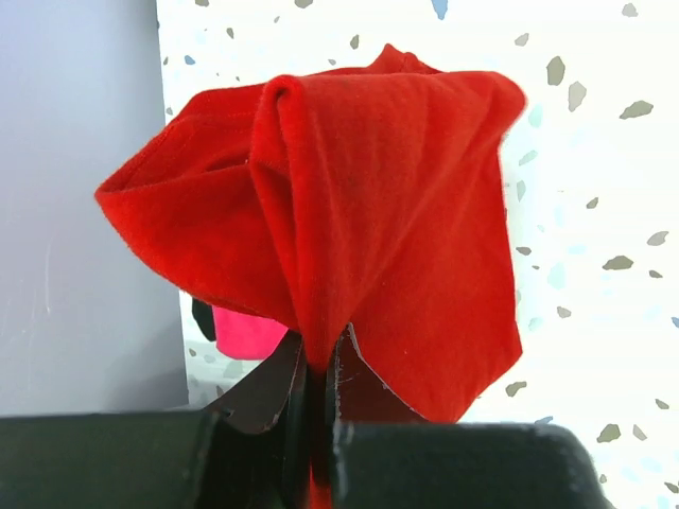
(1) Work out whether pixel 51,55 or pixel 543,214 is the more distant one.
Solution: pixel 51,55
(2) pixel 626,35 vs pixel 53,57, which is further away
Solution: pixel 53,57
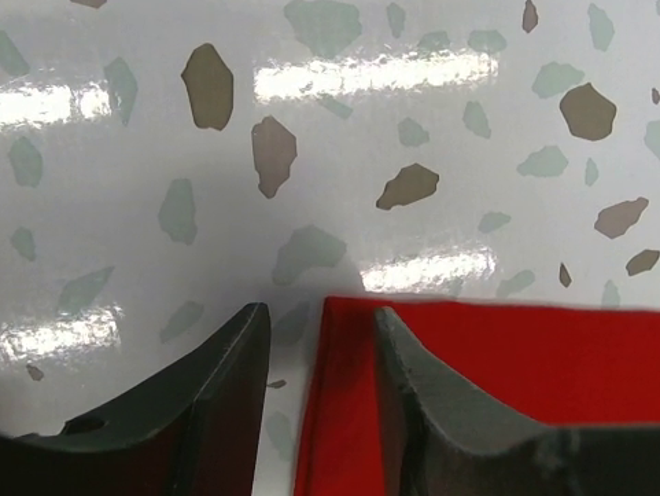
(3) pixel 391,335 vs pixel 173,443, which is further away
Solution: pixel 391,335
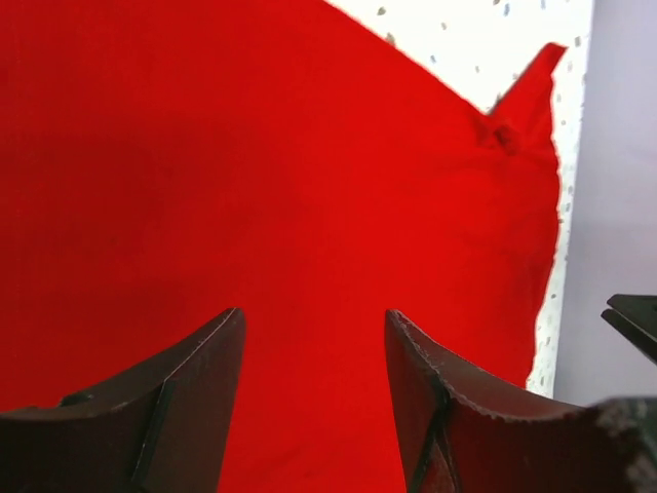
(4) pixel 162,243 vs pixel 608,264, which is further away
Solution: pixel 608,264
